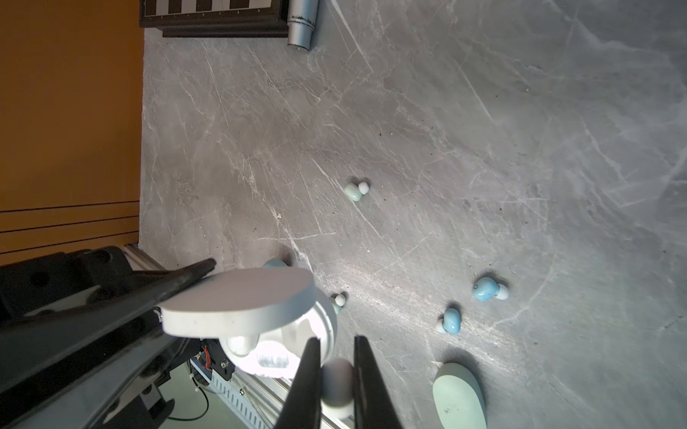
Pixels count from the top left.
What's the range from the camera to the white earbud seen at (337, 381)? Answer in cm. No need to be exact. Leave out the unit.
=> 8
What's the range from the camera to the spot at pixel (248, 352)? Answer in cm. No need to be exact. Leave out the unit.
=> 12
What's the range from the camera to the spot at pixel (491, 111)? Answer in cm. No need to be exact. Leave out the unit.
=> 22
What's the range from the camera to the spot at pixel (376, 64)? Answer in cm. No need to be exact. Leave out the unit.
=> 26
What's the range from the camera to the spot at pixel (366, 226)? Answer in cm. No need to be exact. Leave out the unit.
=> 29
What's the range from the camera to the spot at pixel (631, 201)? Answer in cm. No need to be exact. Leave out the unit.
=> 19
